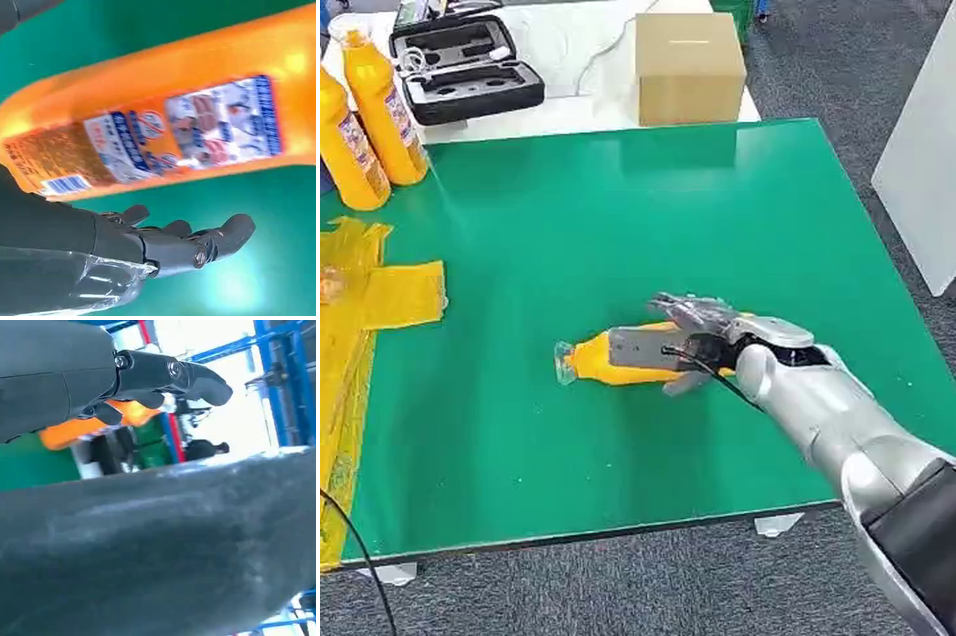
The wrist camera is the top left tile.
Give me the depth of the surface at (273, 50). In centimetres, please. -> Roughly 10.5 centimetres
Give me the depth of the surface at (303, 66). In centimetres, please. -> Roughly 10.3 centimetres
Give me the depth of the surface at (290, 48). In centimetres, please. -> Roughly 10.4 centimetres
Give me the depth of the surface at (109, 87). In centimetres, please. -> Roughly 13.1 centimetres
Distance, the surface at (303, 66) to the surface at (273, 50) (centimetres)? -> Roughly 1.3 centimetres
